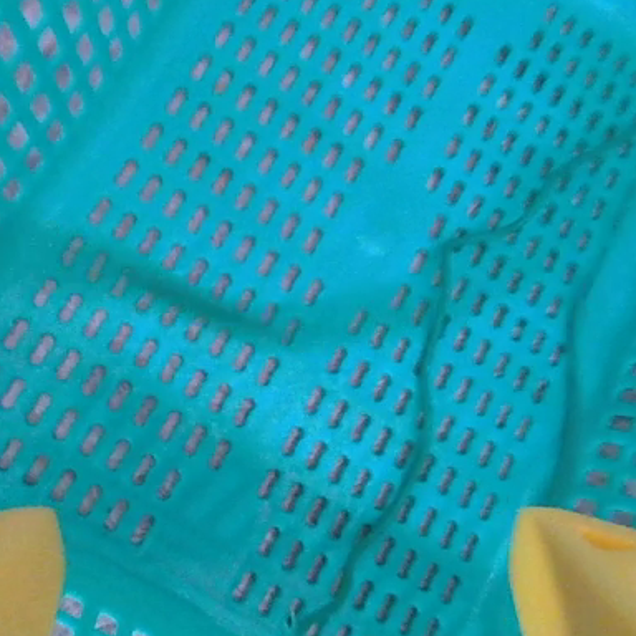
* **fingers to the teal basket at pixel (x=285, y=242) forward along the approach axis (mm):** 135
